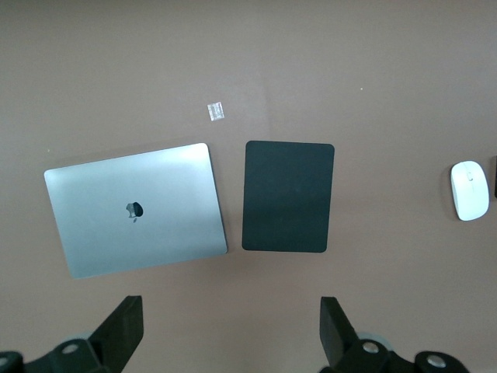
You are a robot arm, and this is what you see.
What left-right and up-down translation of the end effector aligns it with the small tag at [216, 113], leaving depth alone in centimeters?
left by 5.2 cm; up by 16.6 cm

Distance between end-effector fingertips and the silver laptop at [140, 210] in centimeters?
43.1 cm

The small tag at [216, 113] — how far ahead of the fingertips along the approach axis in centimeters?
39.0 cm

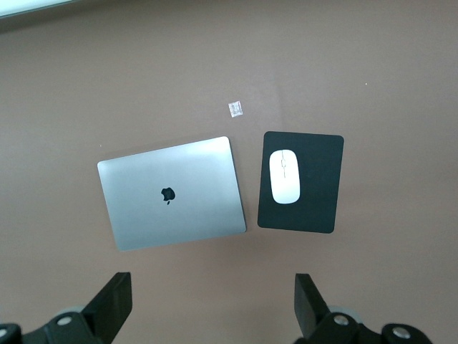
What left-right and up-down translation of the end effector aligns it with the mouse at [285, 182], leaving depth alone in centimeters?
right by 12.2 cm; up by 1.0 cm

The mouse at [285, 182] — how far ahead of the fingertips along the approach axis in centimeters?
42.0 cm

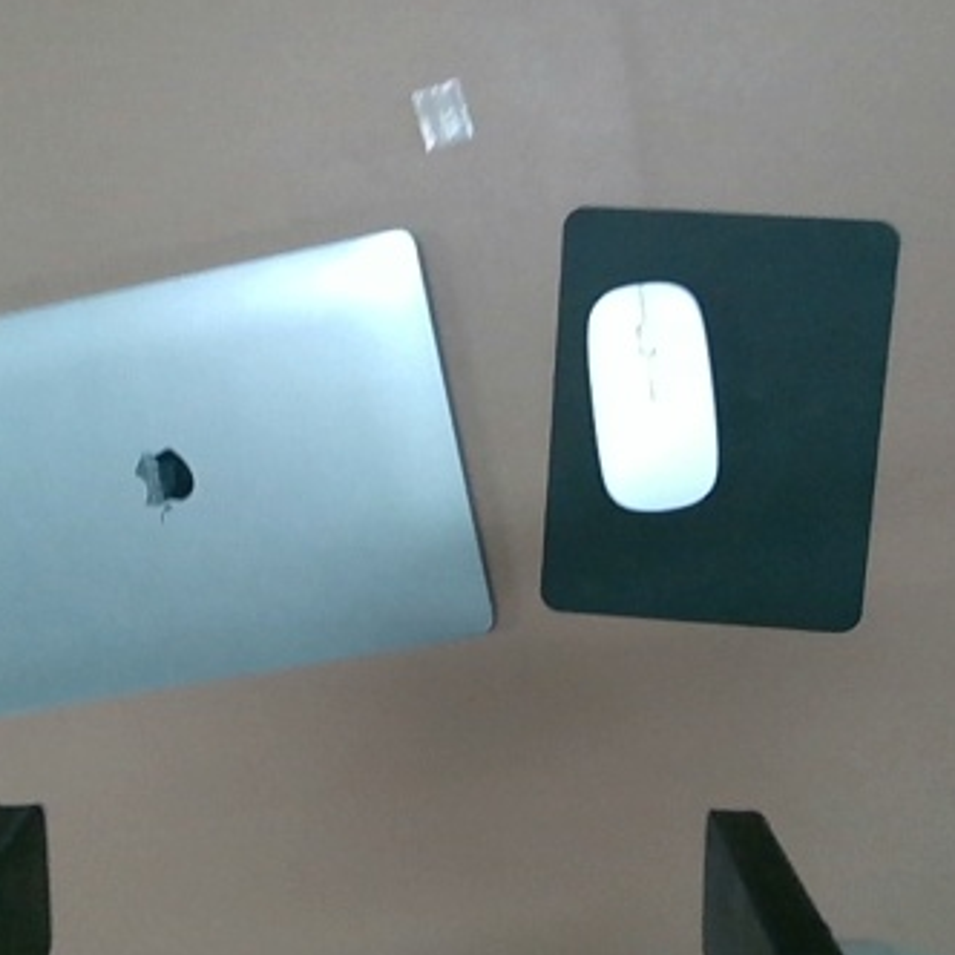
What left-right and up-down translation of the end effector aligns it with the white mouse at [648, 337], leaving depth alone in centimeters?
right by 10.8 cm; up by 6.6 cm

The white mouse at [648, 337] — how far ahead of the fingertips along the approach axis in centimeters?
39.2 cm

